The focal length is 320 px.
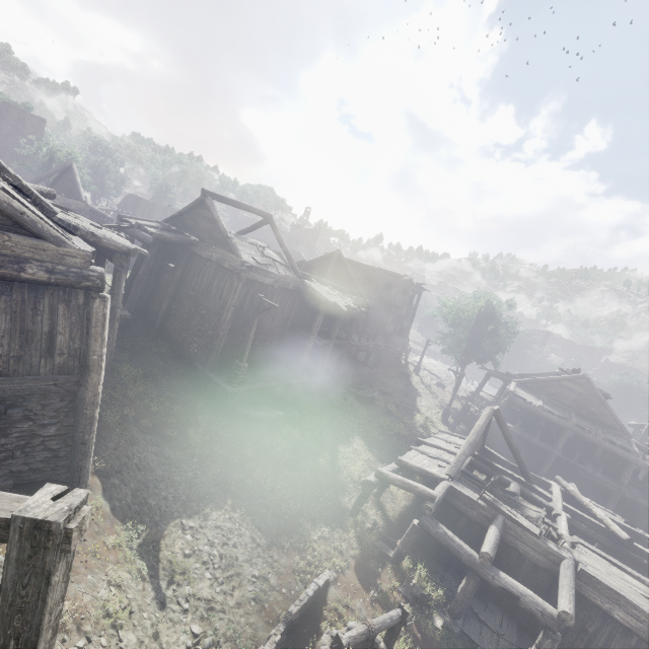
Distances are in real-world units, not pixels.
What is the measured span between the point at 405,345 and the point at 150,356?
94.1 feet

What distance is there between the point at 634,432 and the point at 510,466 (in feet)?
92.6

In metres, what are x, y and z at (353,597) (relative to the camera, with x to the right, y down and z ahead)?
(0.92, 8.73, 10.37)

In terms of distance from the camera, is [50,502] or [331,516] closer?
[50,502]

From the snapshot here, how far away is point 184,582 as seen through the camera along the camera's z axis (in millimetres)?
8656

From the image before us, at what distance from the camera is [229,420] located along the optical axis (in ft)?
51.4

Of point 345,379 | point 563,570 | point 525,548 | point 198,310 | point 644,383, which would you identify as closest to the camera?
point 563,570

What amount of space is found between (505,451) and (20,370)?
32727mm

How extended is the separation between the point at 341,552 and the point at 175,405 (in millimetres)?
9151

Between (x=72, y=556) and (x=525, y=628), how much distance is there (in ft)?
52.2

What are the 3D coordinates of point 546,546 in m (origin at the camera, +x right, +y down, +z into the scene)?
(8.02, 8.02, 11.75)

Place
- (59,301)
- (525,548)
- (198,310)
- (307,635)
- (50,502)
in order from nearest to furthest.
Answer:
(50,502)
(59,301)
(307,635)
(525,548)
(198,310)

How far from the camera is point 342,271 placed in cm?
2980

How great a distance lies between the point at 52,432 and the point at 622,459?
115 feet

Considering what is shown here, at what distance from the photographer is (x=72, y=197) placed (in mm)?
29797

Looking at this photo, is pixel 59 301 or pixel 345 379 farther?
pixel 345 379

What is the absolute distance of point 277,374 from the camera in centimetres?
2002

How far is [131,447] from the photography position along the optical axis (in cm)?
1096

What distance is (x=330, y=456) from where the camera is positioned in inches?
671

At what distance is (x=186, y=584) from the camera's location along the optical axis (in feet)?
28.3

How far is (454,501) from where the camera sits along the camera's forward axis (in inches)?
533

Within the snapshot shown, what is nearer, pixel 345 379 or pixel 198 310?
pixel 198 310

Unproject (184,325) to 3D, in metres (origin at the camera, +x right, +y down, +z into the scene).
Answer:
(-8.04, 0.03, 18.58)
